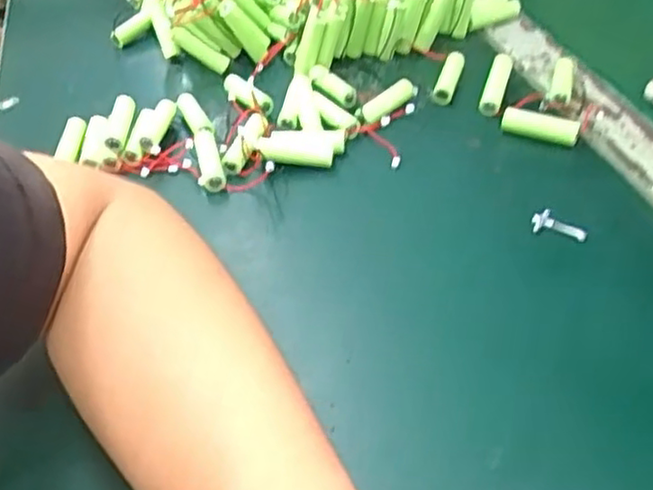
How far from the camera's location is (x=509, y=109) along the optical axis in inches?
18.48

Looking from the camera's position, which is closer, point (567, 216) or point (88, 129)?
point (567, 216)

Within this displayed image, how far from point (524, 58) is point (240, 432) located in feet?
1.348

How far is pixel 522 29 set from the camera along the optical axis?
581mm

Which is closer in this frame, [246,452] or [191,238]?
[246,452]

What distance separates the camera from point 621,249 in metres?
0.383

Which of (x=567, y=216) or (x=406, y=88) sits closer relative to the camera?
(x=567, y=216)

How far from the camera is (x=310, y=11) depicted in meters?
0.526

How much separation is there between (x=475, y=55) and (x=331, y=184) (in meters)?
0.203

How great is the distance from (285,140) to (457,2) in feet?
0.670

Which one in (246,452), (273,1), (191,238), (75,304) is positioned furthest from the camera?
(273,1)

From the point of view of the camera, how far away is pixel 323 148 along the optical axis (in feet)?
1.471

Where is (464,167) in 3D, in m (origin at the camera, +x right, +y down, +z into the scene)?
(0.090, -0.051, 0.443)

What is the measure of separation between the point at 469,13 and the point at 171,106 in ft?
0.849

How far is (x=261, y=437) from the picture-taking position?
24.9 cm

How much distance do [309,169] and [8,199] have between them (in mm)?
214

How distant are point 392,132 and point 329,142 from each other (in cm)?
4.8

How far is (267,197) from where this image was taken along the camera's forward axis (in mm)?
438

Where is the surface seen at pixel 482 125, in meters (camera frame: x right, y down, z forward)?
(0.110, -0.084, 0.478)

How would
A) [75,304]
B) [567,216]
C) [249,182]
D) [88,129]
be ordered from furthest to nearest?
[88,129] → [249,182] → [567,216] → [75,304]

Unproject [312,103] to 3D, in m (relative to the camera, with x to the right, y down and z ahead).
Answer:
(-0.010, -0.102, 0.490)

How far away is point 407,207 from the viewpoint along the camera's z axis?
0.417 m

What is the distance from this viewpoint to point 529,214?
0.403 m
